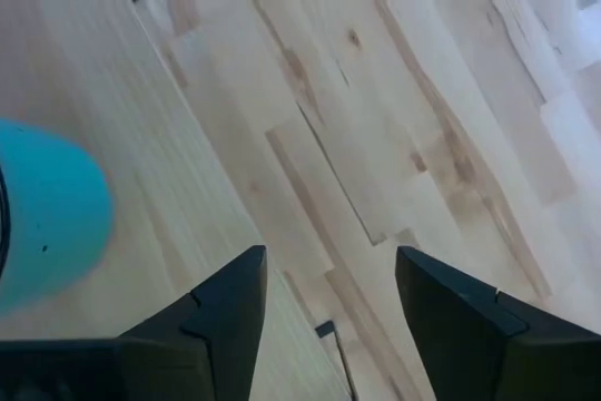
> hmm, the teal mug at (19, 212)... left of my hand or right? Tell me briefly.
Should be left.
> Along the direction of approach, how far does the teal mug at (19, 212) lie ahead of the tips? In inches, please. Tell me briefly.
It's 1.2 inches.
